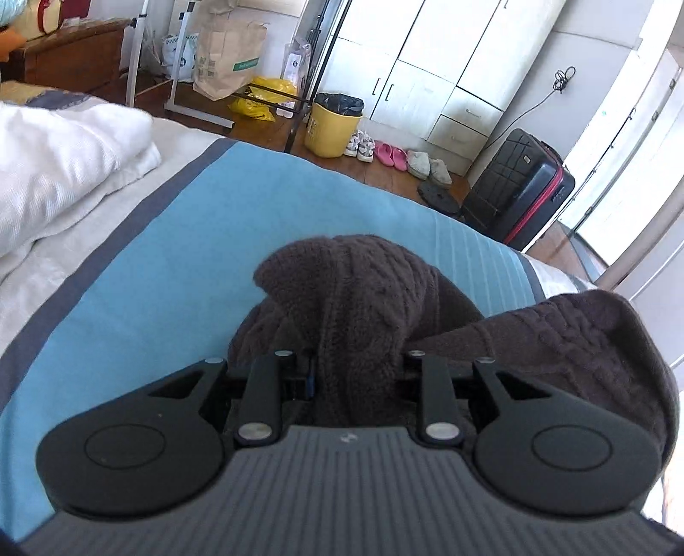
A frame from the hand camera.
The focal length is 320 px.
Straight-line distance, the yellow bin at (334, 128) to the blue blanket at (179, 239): 1188 mm.
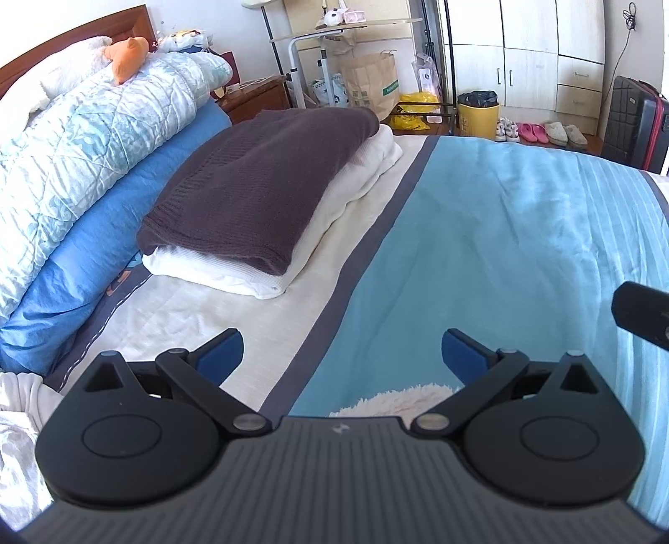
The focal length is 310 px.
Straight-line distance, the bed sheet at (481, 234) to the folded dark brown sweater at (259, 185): 300 mm.
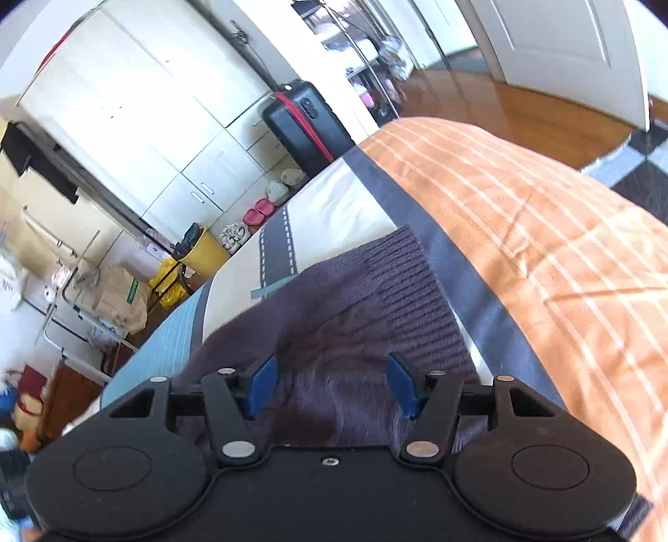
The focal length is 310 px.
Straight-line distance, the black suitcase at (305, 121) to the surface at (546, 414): 1054 mm.
